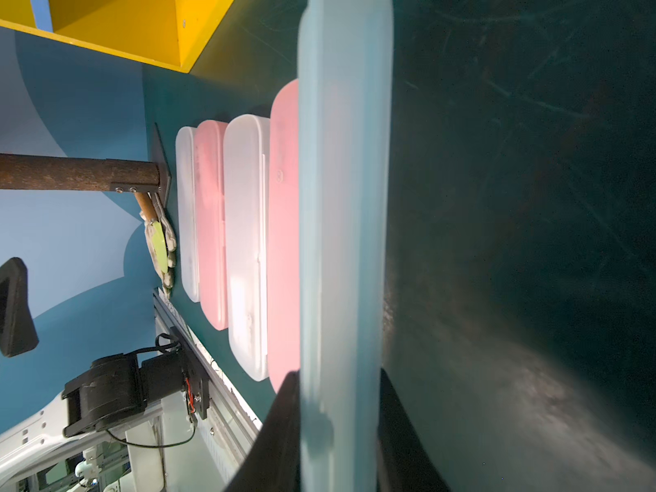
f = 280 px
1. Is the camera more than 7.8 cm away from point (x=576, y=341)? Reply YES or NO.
YES
